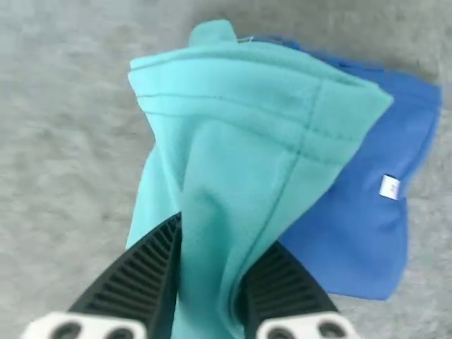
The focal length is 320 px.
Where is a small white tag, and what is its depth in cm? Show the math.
Position in the image: (390, 183)
Opposite edges: (387, 197), (392, 177)
Size in the image = √((392 − 387)² + (197 − 177)²) = 21 px
True size ≈ 1.4 cm
Distance from the camera = focal length × true size / size in the image = 320 × 1.4 / 21 = 21.3 cm
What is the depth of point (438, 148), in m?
0.246
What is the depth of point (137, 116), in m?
0.231
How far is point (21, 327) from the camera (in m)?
0.252
